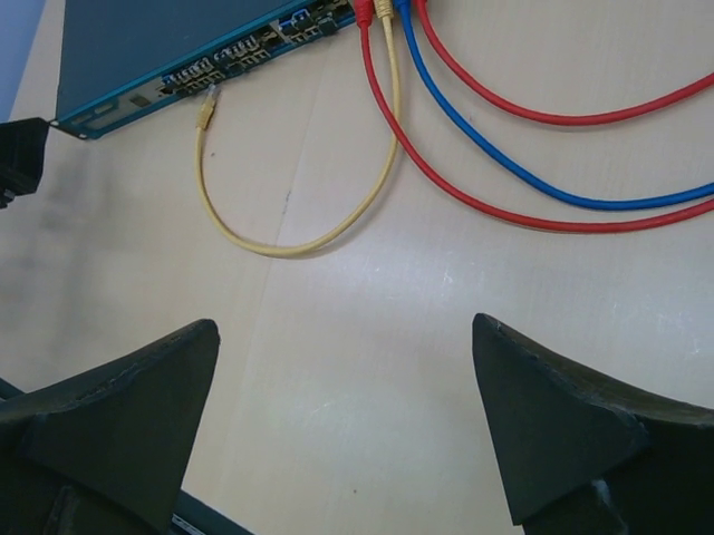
What's the distance from my viewpoint to the surface at column 61, row 246?
(A) 19.6 in
(B) 11.0 in
(C) 6.2 in
-> (A) 19.6 in
Say the depth of the surface at column 360, row 496.
(A) 11.6 in
(B) 5.5 in
(C) 2.6 in
-> (A) 11.6 in
Give the depth of the surface at column 666, row 216 relative to the camera.
(A) 9.4 in
(B) 15.4 in
-> (A) 9.4 in
How far is the surface at column 61, row 246 away from the surface at column 360, row 496?
(A) 10.0 in
(B) 29.2 in
(C) 17.1 in
(D) 49.9 in
-> (C) 17.1 in
